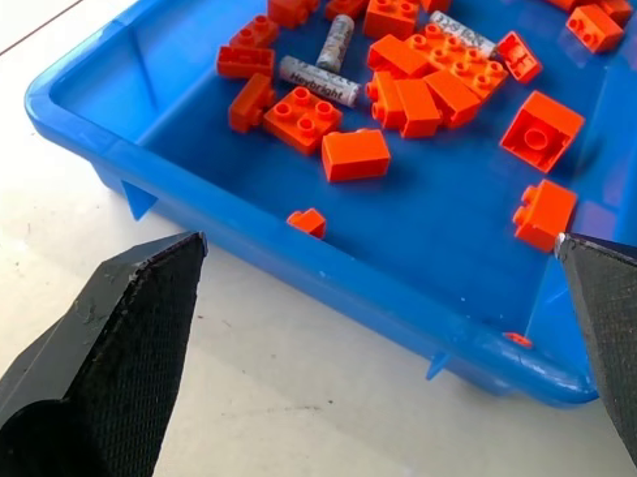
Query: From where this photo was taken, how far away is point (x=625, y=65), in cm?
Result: 28.3 cm.
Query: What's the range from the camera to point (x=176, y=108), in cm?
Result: It's roughly 26.5 cm from the lens.
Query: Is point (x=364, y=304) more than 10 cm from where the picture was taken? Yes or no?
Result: Yes
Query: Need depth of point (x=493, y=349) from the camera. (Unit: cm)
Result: It's roughly 16.5 cm from the lens.
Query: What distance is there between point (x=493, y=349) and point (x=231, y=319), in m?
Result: I'd say 0.106 m.
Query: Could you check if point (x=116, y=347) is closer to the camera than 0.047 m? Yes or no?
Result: No
